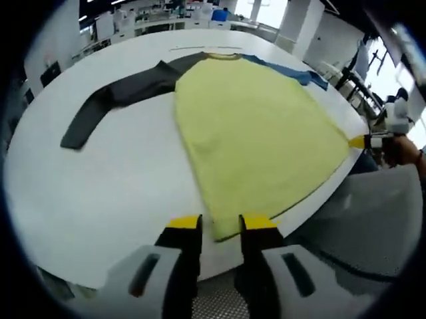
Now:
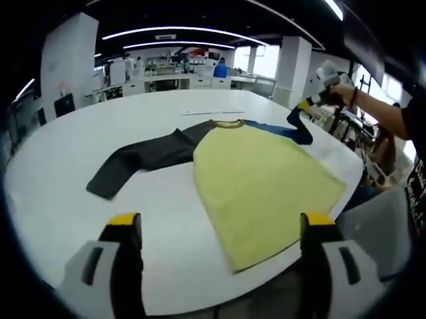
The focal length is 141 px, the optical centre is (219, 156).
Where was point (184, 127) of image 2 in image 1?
[170, 59]
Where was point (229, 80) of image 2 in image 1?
[228, 23]
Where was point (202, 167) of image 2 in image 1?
[186, 98]
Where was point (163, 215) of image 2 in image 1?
[132, 159]
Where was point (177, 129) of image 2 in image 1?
[161, 61]
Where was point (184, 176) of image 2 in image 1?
[162, 109]
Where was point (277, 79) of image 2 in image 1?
[282, 28]
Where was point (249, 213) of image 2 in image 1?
[242, 155]
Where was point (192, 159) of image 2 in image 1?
[174, 89]
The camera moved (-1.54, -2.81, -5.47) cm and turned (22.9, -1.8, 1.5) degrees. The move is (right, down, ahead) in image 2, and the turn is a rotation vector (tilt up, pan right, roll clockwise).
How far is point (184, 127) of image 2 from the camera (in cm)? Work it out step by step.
In image 1: (170, 59)
Lens distortion: too large to triangulate
Depth ≈ 45.6 cm
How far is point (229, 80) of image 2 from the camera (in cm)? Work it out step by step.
In image 1: (228, 23)
Lens distortion: too large to triangulate
Depth ≈ 239.5 cm
